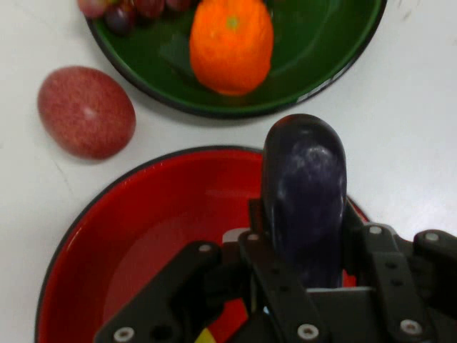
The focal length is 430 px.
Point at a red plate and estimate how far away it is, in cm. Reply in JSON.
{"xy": [143, 229], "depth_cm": 31.4}
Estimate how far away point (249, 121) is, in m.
0.325
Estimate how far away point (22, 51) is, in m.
0.340
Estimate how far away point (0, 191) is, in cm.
32.9
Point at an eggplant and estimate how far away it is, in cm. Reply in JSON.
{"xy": [305, 196], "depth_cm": 16.5}
